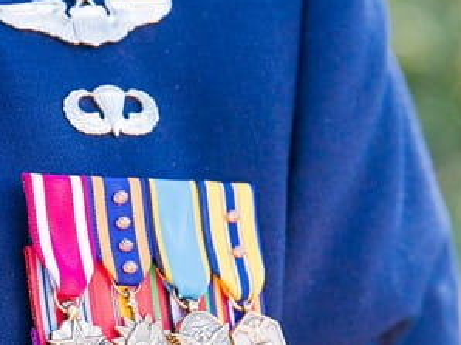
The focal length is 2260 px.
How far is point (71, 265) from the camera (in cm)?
64.4
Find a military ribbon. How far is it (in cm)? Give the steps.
Location: (62, 231)
Edge pixels: (50, 175), (76, 299)
Apparent size = sqrt((76 - 50)^2 + (299 - 175)^2) = 127 px
Physical size ≈ 3.6 cm
Depth = focal length * physical size / apparent size = 2260 * 3.6 / 127 = 64.1 cm
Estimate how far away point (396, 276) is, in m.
0.692
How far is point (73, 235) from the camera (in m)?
0.644
